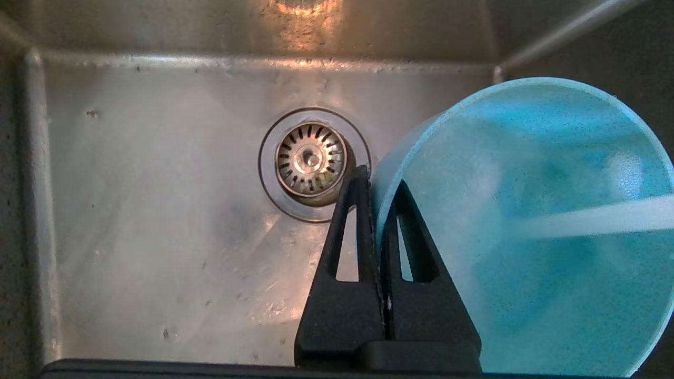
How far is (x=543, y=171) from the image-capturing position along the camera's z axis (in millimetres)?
178

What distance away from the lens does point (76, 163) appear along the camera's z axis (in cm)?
28.8

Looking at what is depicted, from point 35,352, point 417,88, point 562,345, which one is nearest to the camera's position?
point 562,345

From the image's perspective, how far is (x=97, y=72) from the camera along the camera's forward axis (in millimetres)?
291

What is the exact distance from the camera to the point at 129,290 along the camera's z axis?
29.9cm

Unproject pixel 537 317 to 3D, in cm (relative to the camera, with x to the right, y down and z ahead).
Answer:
(10.4, 6.4, 17.4)

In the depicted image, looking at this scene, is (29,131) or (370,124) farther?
(370,124)

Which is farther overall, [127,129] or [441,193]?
[127,129]

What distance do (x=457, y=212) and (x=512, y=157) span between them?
41mm

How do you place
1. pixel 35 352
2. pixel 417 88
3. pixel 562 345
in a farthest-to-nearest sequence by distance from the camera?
pixel 417 88 > pixel 35 352 > pixel 562 345

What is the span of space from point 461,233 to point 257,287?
8.55 inches

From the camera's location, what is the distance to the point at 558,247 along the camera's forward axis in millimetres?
182

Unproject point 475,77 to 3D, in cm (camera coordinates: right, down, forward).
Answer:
(16.3, -13.9, 39.7)

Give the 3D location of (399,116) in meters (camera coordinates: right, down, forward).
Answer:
(0.069, -0.088, 0.375)

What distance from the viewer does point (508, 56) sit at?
37.2cm

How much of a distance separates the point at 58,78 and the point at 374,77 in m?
0.290

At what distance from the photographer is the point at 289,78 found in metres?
0.340

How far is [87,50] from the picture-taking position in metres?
0.281

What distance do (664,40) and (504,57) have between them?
13.6cm

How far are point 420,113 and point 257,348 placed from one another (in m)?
0.301

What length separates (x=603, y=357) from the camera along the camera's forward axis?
146mm

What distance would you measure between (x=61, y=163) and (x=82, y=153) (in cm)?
1.8

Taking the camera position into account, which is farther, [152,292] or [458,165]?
[152,292]
